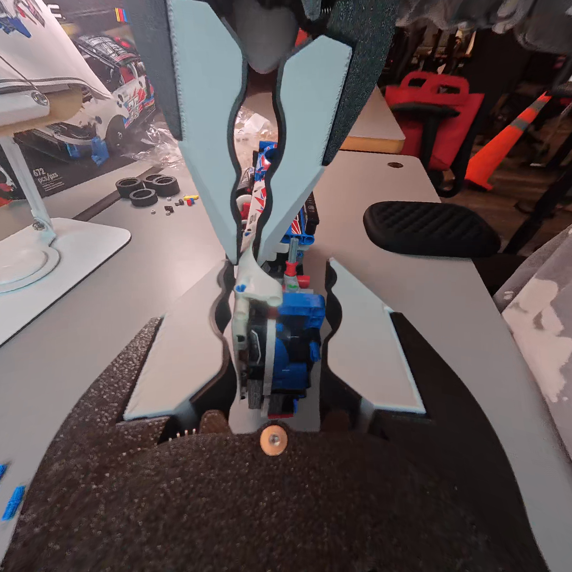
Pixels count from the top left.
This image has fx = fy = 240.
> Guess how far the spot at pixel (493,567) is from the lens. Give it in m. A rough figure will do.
I'd estimate 0.04 meters.
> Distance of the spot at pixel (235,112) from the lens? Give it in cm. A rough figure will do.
Its depth is about 10 centimeters.
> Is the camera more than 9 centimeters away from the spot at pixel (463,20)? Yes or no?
yes
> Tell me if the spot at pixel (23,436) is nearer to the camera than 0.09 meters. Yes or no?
no
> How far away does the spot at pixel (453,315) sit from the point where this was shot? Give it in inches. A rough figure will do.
It's 10 inches away.
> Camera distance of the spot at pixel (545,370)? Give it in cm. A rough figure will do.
Close to 20 centimeters.
